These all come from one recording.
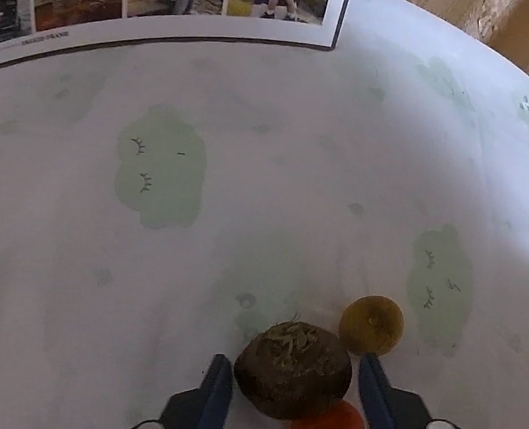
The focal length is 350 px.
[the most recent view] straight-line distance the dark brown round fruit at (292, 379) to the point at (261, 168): 105 millimetres.
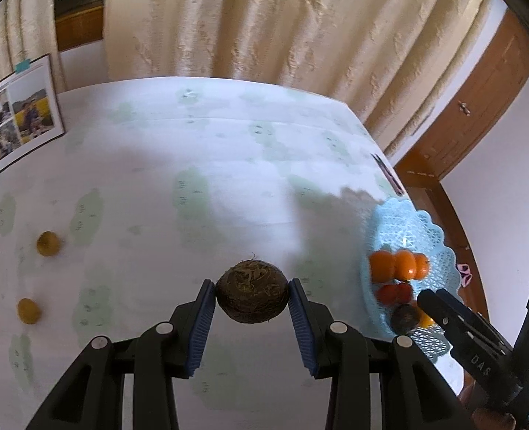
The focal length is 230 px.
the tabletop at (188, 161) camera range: 265 millimetres.
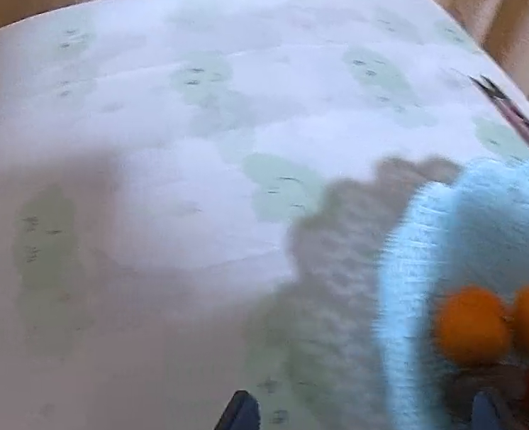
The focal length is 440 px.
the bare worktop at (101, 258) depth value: 229 millimetres.
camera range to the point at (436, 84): 333 millimetres.
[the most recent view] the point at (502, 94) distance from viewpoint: 336 millimetres.
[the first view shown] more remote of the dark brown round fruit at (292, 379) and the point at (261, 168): The point at (261, 168).
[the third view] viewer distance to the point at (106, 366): 194 millimetres.
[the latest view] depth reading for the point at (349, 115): 300 millimetres.
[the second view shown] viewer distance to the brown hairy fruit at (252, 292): 105 millimetres.
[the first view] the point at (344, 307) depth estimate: 148 millimetres.
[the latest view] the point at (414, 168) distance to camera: 272 millimetres.
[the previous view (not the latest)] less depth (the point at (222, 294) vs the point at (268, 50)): The point at (222, 294).
